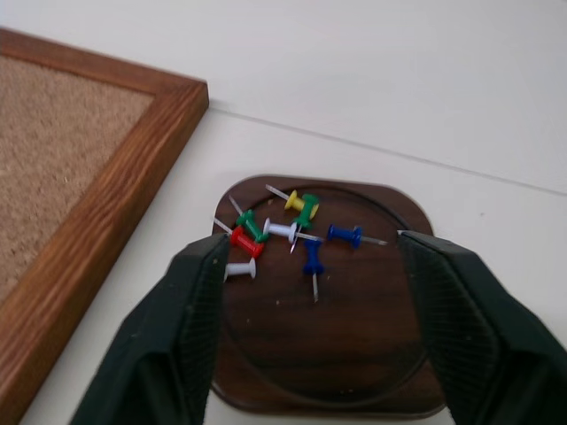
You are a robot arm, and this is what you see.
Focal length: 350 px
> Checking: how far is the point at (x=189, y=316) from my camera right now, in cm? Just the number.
6.4
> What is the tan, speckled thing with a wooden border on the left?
A framed corkboard.
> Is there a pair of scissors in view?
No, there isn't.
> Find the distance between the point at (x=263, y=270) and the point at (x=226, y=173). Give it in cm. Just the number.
5.5
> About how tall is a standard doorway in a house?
About 2 meters.
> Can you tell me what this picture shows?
A black gripper reaches over a dark brown tray or coaster holding several colorful pushpins, with part of a wood-framed corkboard beside it on a white surface.
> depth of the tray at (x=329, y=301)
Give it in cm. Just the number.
13.2
